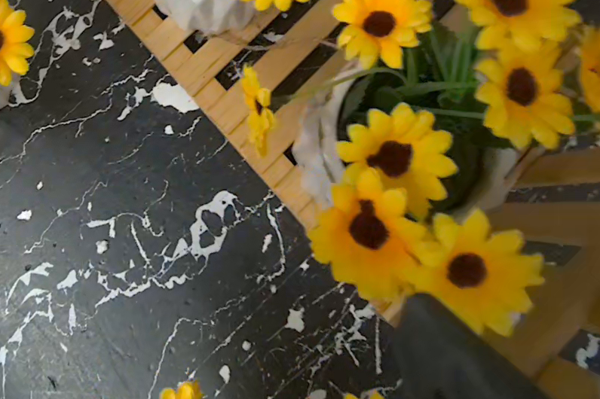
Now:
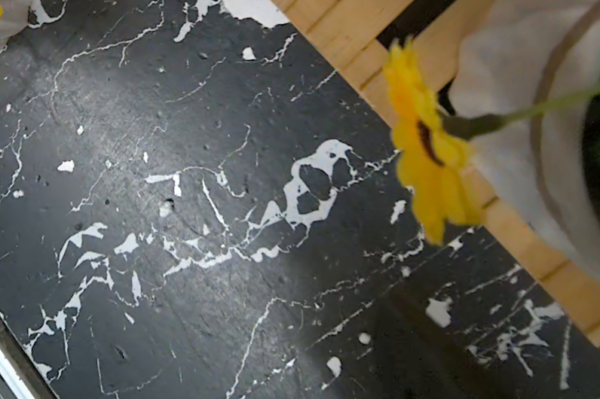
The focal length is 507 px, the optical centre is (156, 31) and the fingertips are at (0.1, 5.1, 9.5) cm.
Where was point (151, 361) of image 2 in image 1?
[79, 386]
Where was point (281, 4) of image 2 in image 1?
[191, 93]
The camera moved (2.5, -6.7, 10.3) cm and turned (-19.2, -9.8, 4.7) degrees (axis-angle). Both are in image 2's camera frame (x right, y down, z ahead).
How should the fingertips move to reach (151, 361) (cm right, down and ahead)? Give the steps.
In image 1: (79, 386)
Lens distortion: small
With the camera's turn undone = (79, 386) rotated by (19.2, 9.8, -4.7) degrees = (190, 174)
Parallax in y = 174 - 361 = -187 px
Pixels from centre = 174 - 31 = 143 px
Depth = (focal length * move down - pixels from centre * move ahead) / parallax = (507 * (-6.7) - 143 * 10.3) / (-187) = (-3396.9 - 1472.9) / (-187) = -4869.8 / (-187) = 26.0 cm
Right of the camera: about -0.2 cm
Down from the camera: about 15.8 cm
From the fingertips = (right, down, depth) - fingertips = (-0.2, 15.8, 26.0) - (0.1, 5.1, 9.5) = (-0.3, 10.7, 16.5) cm
Would the fingertips close on that exact spot? no
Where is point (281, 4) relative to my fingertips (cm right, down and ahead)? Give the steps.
In image 1: (191, 93)
Lens distortion: small, but non-square pixels can throw off triangulation
Estimated depth: about 21.4 cm
Right of the camera = (x - centre x) * depth / focal length = (281 - 156) * 21.4 / 507 = 5.3 cm
Down from the camera = (y - centre y) * depth / focal length = (4 - 31) * 21.4 / 507 = -1.1 cm
From the fingertips = (right, down, depth) - fingertips = (5.3, -1.1, 21.4) - (0.1, 5.1, 9.5) = (5.2, -6.2, 11.9) cm
Would the fingertips close on that exact spot? no
